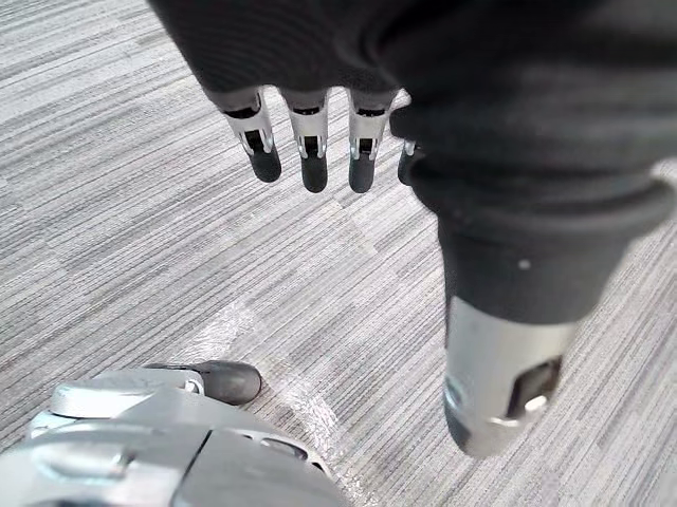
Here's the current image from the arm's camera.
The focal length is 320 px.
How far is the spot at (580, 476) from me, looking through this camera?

60.6 cm

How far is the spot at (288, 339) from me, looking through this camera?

53.6 cm

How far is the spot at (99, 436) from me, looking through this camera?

18.6 cm

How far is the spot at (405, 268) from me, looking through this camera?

61.4 cm

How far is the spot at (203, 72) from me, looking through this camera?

7.8 cm

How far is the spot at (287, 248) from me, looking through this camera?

57.5 cm

